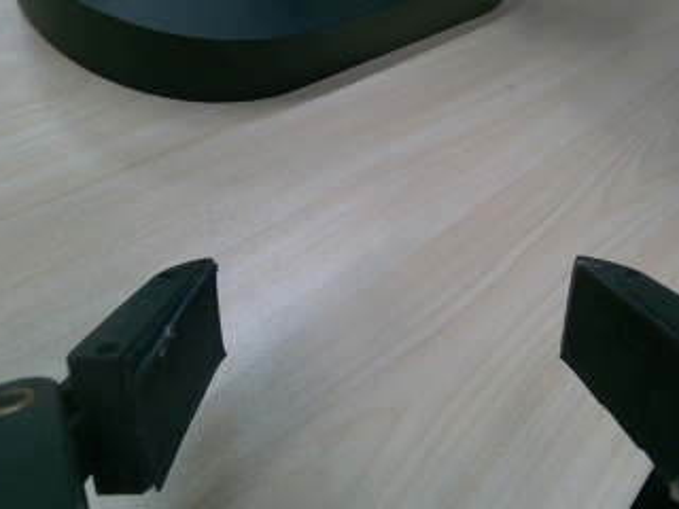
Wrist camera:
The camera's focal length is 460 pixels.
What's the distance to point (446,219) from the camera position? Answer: 0.183 metres
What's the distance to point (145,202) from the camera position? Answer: 0.154 metres
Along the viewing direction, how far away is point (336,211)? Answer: 0.172 metres
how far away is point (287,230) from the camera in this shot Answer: 0.162 metres
